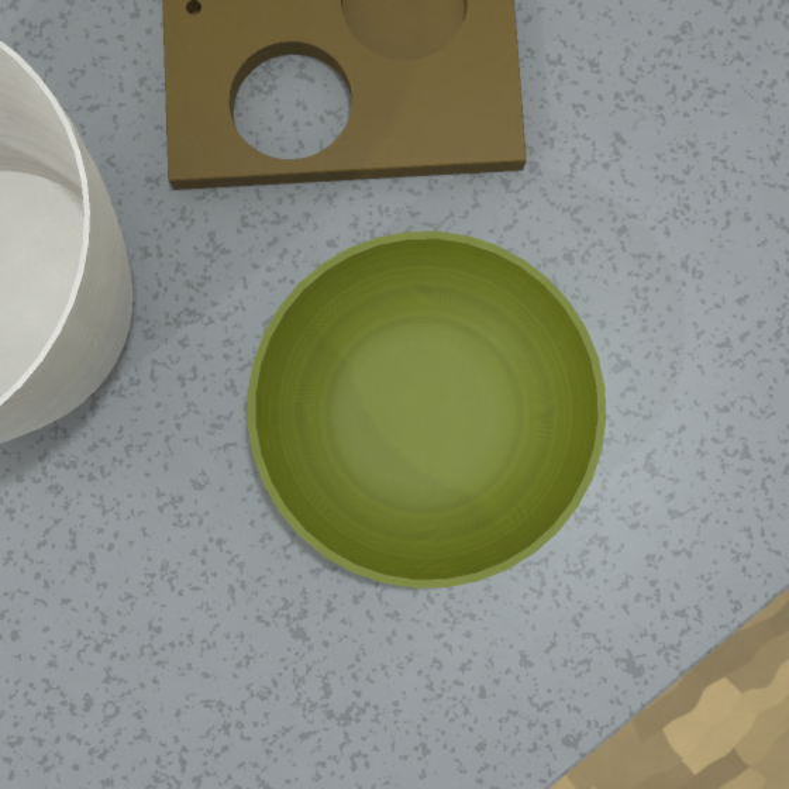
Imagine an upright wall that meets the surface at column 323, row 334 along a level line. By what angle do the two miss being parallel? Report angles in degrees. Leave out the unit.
47
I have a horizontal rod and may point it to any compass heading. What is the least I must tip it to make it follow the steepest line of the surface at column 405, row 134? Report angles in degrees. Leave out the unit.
0
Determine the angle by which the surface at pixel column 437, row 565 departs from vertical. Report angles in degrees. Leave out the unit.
27
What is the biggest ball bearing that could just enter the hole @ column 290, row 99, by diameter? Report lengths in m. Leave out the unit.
0.050
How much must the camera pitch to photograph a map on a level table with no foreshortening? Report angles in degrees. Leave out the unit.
6
